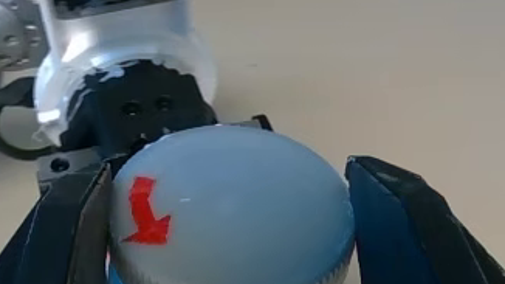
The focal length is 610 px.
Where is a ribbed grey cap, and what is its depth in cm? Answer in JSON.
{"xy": [233, 227], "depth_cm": 11.9}
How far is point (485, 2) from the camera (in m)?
0.59
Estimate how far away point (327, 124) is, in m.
0.46
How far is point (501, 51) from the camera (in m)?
0.52
